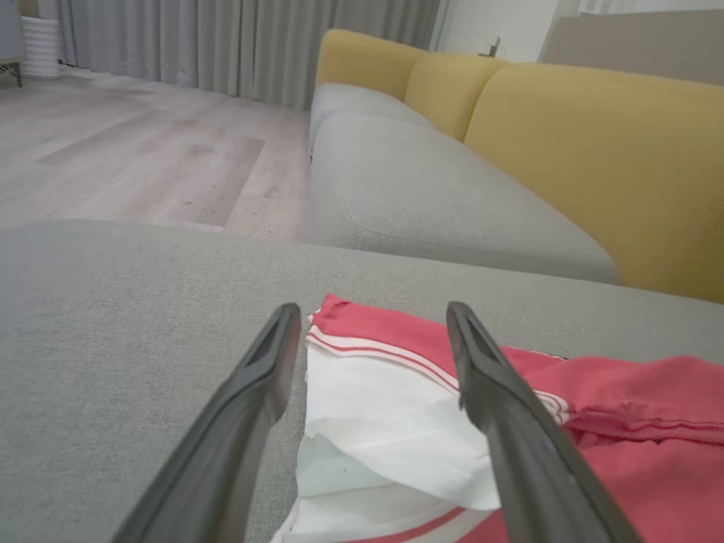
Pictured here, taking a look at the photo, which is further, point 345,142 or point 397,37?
point 397,37

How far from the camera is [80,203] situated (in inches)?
44.72

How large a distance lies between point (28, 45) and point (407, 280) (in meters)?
3.172

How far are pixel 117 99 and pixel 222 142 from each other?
957 mm

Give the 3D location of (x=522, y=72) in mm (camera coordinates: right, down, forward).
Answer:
(550, -686, 1262)

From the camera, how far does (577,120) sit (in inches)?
36.29

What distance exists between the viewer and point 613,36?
1229 mm

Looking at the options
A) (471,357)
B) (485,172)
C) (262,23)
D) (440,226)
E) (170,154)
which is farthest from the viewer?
(262,23)

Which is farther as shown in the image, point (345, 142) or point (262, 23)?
point (262, 23)

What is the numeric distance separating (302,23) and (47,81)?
188.3cm

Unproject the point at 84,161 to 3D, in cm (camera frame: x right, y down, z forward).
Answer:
(-104.6, -41.4, 140.4)

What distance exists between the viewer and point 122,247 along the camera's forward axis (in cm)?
33.6

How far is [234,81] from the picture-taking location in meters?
3.239

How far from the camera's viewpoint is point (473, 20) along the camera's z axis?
94.50 inches

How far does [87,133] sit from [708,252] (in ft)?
7.286

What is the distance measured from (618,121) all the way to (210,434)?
1007 mm

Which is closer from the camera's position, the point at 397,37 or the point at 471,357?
the point at 471,357

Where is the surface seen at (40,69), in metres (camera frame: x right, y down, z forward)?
(-2.075, -1.310, 2.377)

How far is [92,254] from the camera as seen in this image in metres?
0.318

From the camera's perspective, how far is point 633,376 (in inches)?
9.21

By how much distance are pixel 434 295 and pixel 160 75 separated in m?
3.691

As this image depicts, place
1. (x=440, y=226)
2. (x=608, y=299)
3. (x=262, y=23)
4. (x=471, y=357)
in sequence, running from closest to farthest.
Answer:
(x=471, y=357)
(x=608, y=299)
(x=440, y=226)
(x=262, y=23)

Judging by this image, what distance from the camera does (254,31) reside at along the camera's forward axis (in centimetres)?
308.2
